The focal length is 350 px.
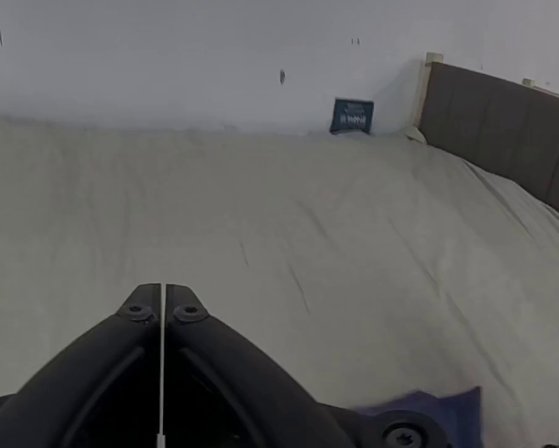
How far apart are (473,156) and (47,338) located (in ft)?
3.874

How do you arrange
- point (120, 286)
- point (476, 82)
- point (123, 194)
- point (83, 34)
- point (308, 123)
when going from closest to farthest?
point (120, 286) → point (123, 194) → point (83, 34) → point (476, 82) → point (308, 123)

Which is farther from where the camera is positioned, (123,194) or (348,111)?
(348,111)

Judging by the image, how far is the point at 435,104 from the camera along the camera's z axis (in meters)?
1.216

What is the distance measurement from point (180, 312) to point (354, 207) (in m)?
0.670

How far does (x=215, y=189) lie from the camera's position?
27.41 inches

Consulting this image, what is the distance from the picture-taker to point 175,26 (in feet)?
3.034

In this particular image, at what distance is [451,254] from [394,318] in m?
0.232

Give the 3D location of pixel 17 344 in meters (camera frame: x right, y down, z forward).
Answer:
(-0.258, 0.148, 0.295)

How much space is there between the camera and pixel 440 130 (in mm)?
1193

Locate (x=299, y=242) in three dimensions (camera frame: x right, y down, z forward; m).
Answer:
(0.033, 0.030, 0.593)

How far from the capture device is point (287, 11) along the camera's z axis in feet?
3.347

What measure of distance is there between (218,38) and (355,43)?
510 mm

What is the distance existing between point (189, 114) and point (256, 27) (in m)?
0.368

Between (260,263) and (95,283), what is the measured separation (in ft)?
0.764

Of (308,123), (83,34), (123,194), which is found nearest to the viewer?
(123,194)

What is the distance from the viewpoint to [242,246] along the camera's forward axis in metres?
0.554

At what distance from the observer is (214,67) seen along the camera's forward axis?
1039mm

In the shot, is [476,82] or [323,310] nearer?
[323,310]

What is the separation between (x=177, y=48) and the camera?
965 mm

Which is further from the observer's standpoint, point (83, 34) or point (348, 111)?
point (348, 111)

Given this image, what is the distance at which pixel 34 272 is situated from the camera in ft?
1.244

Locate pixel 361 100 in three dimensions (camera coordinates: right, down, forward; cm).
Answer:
(32.8, -44.1, 128.6)
